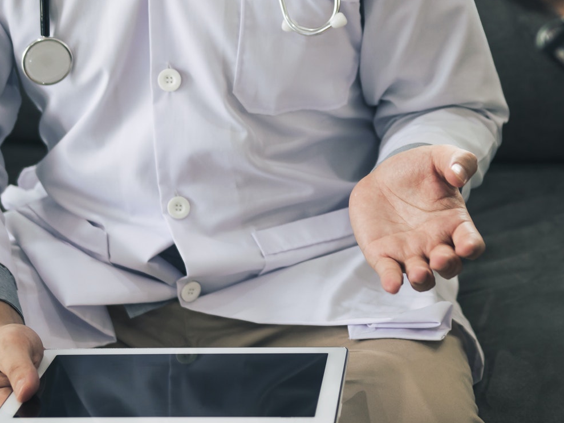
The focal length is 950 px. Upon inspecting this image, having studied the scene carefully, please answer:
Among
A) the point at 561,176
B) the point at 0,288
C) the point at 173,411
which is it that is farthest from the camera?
the point at 561,176

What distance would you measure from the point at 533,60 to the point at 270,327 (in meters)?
0.73

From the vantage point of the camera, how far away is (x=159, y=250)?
120 cm

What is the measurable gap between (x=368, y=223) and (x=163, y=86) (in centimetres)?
30

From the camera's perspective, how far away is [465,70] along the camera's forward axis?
1.20 meters

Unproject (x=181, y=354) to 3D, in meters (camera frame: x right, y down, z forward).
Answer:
(-0.11, 0.16, 1.04)

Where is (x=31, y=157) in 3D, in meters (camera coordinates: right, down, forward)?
(-0.46, -0.10, 1.78)

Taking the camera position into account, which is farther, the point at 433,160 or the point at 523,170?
the point at 523,170

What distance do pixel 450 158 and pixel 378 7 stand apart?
27cm

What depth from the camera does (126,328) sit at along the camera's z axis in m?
1.22

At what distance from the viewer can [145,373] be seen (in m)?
1.02

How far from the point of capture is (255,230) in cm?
121

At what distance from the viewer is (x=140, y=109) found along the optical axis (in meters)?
1.20

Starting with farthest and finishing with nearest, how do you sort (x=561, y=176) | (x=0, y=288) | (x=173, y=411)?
(x=561, y=176), (x=0, y=288), (x=173, y=411)

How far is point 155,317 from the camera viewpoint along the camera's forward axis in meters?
1.22

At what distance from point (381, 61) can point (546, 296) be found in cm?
40

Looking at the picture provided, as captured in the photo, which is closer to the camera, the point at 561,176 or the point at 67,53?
the point at 67,53

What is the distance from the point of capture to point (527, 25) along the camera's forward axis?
158 cm

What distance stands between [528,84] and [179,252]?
2.41 ft

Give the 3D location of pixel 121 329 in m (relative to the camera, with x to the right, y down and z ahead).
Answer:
(-0.20, 0.15, 1.22)

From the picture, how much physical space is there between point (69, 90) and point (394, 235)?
46 centimetres

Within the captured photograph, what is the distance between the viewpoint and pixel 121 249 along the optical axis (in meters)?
1.22

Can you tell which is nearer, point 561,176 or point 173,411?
point 173,411
